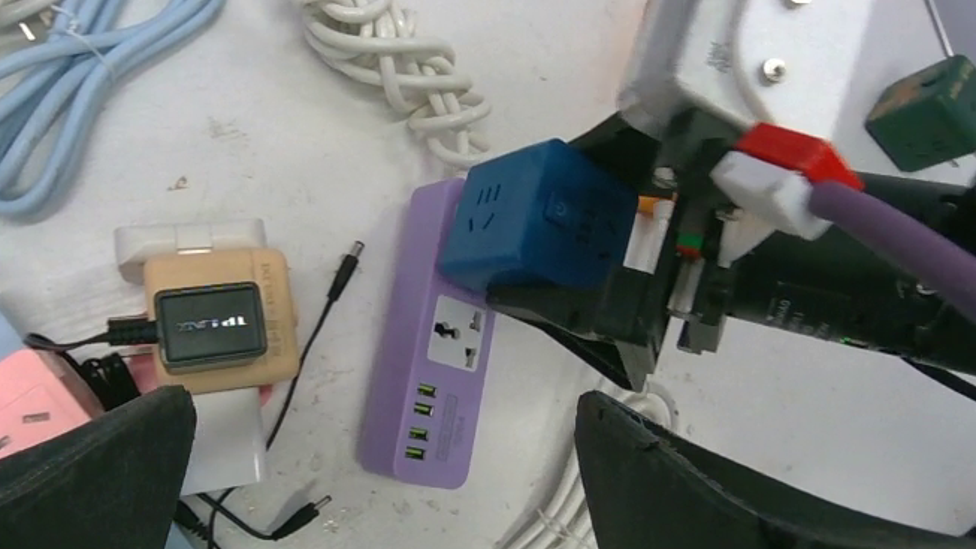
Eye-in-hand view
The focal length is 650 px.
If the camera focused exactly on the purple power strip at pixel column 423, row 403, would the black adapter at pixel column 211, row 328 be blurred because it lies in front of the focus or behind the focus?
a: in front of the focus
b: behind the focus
a
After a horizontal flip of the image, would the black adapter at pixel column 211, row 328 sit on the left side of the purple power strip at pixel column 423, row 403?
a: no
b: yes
a
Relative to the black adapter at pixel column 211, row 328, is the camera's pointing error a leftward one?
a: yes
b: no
b
